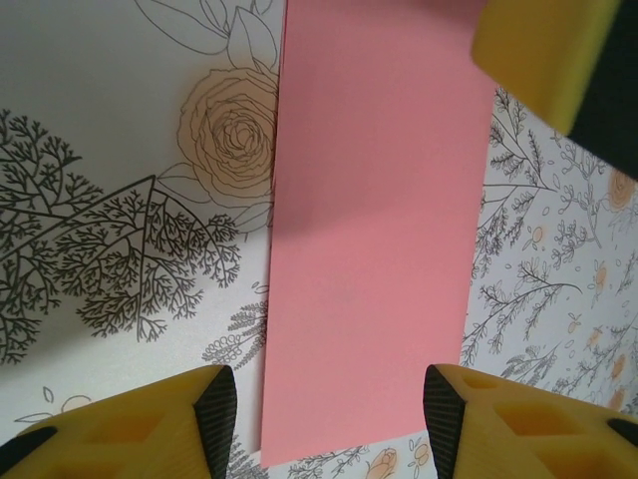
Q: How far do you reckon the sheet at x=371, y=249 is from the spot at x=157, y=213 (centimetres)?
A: The distance is about 7.9 centimetres.
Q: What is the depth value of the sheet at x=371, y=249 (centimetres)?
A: 15.2 centimetres or so.
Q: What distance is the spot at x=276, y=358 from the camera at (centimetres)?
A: I'd estimate 13.9 centimetres.
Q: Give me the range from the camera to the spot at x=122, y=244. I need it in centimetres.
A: 10.5 centimetres or so.
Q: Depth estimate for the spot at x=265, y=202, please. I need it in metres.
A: Looks like 0.125 metres.
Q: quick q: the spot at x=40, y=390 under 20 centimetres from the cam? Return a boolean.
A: true
